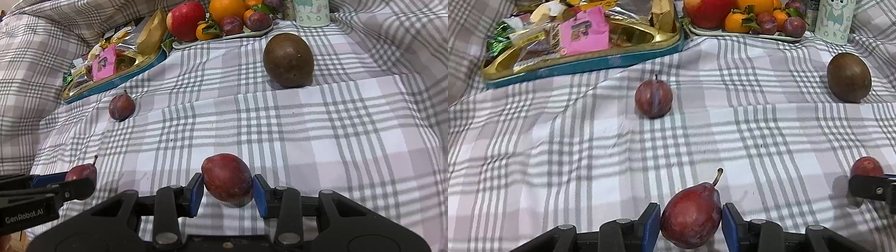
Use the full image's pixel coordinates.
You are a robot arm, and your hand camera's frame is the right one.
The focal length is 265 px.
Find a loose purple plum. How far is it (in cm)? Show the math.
Position in the image: (653, 96)
Opposite edges: (653, 78), (653, 118)
Size in the image = 118 - 78 = 40 px
True size ≈ 4.2 cm
Distance from the camera = focal length × true size / size in the image = 265 × 4.2 / 40 = 27.8 cm
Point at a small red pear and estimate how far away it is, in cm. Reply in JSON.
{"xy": [690, 220], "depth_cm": 13.6}
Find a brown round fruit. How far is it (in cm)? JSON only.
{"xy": [848, 77], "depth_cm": 27.7}
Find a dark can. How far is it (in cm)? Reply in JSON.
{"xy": [808, 0], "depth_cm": 39.2}
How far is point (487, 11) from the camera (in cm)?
30.2
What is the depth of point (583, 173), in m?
0.231
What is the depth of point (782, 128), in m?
0.274
